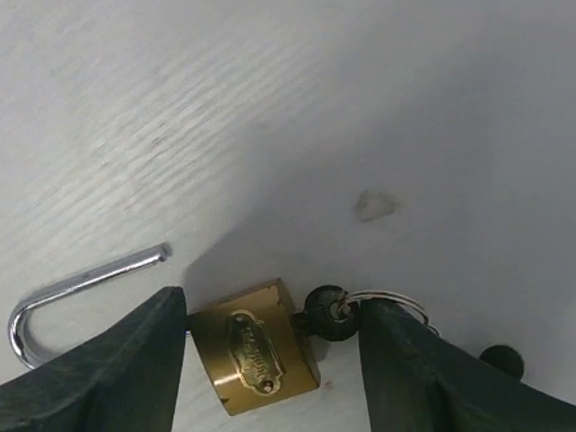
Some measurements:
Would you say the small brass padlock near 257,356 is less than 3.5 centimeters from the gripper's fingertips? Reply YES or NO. YES
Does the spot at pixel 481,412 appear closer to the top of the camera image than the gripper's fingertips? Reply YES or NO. NO
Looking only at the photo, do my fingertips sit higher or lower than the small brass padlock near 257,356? higher
